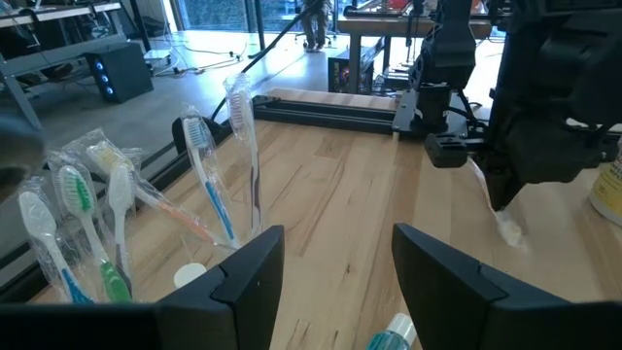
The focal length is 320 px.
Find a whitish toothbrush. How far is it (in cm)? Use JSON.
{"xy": [121, 185], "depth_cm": 21.6}
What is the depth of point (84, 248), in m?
0.199
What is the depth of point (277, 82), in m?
3.283
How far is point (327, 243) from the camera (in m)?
0.371
